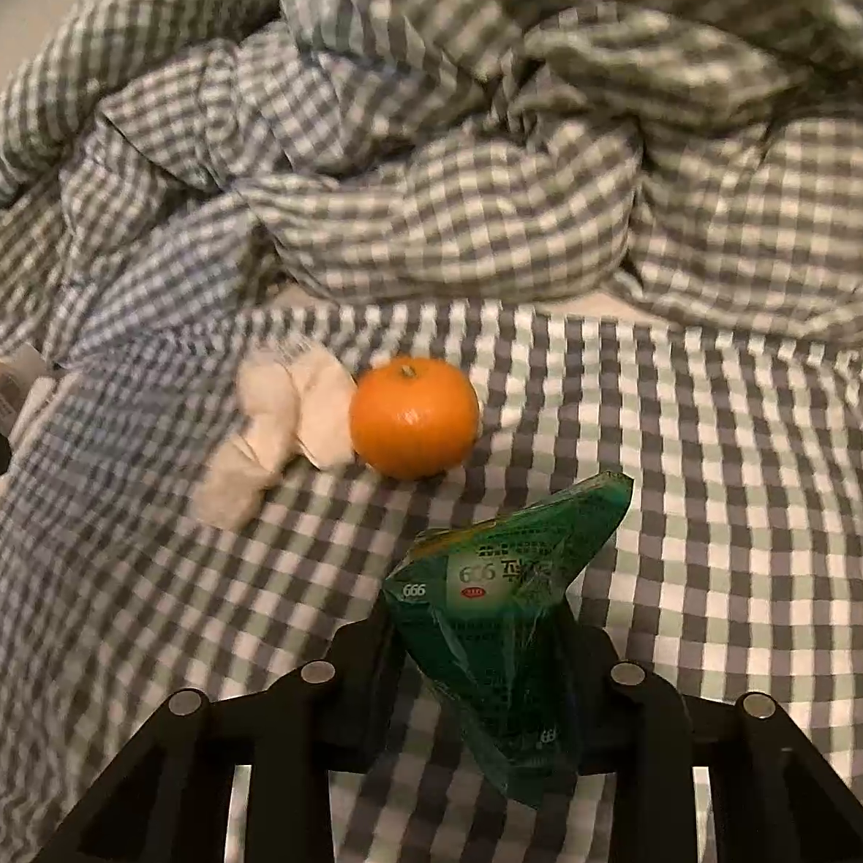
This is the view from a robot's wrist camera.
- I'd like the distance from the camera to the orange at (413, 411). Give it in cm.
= 17.3
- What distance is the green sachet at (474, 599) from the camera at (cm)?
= 9.2
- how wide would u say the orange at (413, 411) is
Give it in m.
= 0.054
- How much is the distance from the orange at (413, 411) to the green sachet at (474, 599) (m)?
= 0.098
